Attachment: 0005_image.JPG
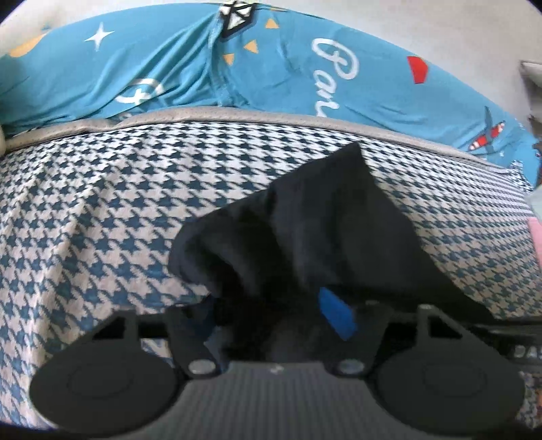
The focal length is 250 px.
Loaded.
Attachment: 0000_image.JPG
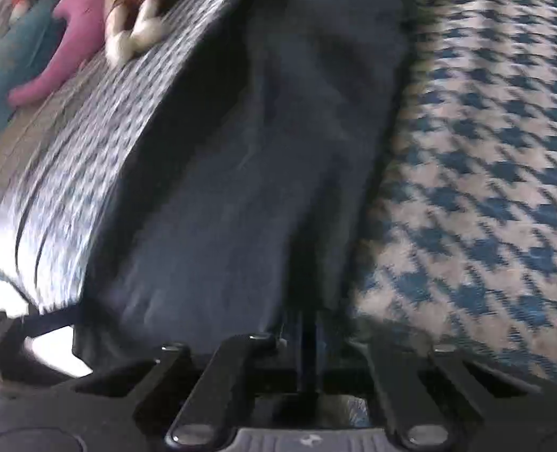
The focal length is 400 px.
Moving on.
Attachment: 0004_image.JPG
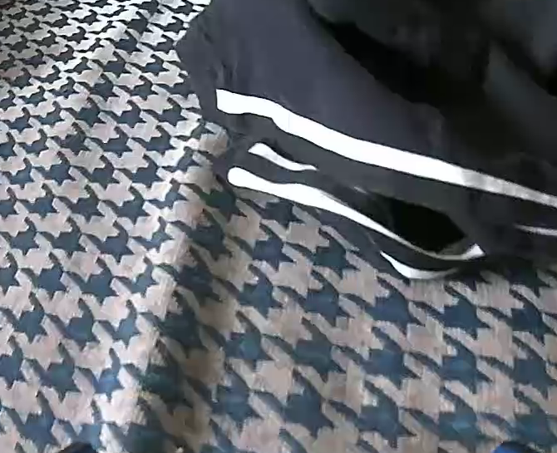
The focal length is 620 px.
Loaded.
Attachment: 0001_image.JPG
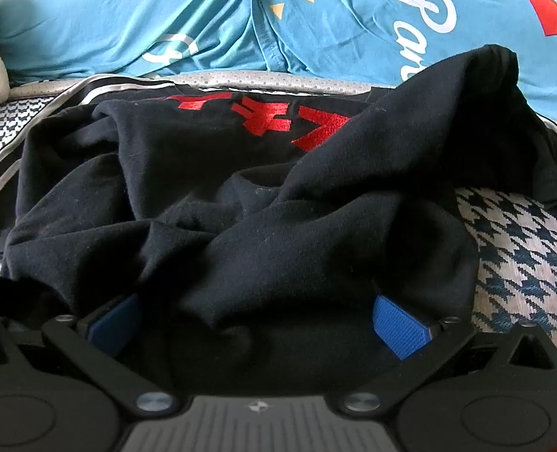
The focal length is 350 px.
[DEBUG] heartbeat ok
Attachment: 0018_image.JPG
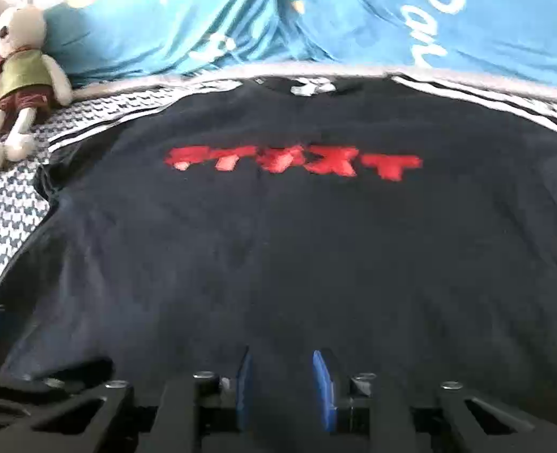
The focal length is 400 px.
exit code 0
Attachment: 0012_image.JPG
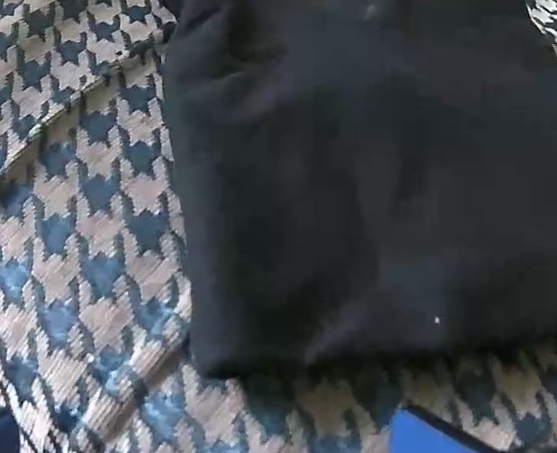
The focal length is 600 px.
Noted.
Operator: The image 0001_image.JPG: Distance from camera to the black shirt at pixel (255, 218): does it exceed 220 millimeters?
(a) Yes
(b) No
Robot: b
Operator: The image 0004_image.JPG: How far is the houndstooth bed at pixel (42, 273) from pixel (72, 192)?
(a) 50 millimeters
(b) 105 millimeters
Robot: a
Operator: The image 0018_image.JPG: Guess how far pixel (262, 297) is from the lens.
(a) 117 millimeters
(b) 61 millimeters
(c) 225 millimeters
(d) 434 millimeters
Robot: c
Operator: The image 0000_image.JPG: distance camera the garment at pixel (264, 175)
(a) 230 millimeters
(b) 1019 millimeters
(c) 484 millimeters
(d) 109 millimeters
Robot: a
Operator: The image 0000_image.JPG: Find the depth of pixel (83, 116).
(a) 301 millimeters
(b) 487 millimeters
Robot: b
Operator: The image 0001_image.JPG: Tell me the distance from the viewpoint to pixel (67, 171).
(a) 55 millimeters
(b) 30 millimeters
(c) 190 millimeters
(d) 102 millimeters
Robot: c
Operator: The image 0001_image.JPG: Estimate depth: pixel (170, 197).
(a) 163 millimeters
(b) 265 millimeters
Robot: a
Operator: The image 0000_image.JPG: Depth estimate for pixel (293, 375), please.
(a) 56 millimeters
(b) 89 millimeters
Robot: b
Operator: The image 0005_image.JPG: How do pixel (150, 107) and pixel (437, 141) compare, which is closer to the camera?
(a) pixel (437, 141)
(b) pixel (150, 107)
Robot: b
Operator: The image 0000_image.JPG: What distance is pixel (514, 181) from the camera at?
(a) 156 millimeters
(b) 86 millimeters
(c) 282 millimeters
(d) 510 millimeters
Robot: a
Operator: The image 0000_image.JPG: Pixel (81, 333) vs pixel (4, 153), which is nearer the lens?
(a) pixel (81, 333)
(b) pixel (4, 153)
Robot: a
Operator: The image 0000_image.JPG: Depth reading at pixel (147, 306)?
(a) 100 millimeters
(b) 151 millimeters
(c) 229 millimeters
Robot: c
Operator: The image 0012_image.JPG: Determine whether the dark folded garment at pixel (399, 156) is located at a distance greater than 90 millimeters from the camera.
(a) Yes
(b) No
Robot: a
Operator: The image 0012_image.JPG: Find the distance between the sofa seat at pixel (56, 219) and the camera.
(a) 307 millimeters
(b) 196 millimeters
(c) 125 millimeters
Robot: b
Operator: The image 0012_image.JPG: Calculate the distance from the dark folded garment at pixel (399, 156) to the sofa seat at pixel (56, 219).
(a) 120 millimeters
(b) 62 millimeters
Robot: a
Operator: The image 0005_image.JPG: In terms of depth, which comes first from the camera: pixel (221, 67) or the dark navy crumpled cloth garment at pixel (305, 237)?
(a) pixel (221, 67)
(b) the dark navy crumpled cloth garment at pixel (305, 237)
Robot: b
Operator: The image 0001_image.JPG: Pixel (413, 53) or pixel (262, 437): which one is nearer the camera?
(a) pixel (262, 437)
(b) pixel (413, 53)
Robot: a
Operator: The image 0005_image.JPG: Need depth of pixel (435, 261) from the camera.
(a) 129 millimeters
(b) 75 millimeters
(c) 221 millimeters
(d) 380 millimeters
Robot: c
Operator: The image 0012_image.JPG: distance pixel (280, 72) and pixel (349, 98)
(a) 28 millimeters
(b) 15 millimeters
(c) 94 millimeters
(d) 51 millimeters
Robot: a
